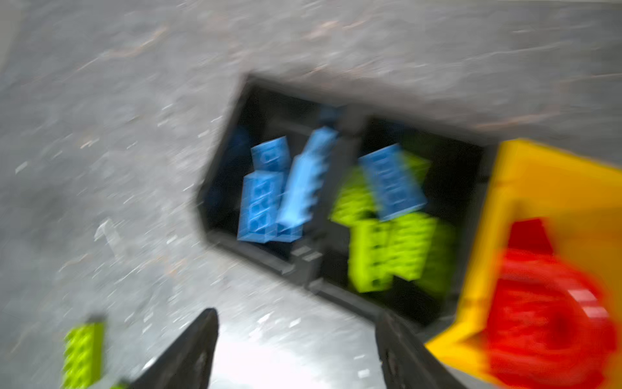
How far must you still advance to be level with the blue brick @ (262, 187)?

14.9 cm.

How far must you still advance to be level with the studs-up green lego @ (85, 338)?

10.6 cm.

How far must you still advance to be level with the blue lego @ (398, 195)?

12.4 cm.

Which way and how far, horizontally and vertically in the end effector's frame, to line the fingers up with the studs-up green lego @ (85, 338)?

Shift 26.1 cm to the left and 18.2 cm down.

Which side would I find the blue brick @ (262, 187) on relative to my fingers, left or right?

Left, as far as I can tell.

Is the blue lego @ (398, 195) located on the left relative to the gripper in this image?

No

